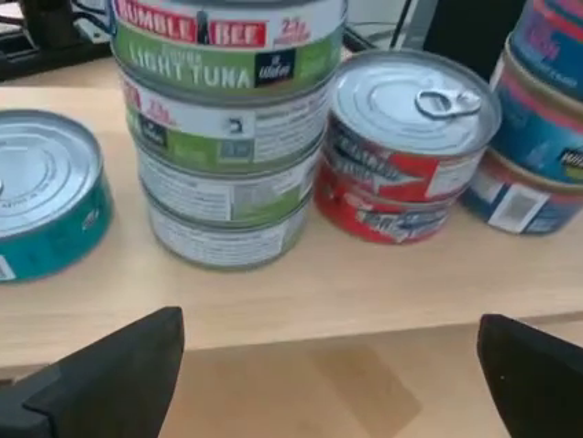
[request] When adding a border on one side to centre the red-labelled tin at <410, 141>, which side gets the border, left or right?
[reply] right
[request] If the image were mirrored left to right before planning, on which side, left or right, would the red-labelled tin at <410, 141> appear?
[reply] left
